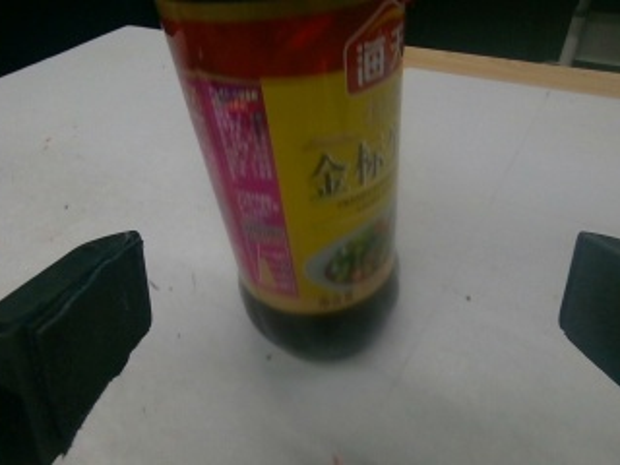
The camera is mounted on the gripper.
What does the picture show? A dark bottle with a yellow, red and pink label stands on a white tabletop between two dark gripper fingers.
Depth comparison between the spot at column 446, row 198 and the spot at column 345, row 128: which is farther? the spot at column 446, row 198
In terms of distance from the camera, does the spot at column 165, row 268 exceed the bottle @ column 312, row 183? yes
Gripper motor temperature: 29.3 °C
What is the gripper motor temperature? 29.3 °C
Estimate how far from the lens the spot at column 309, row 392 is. 159 millimeters
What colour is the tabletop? The tabletop is white.
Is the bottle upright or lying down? Upright.
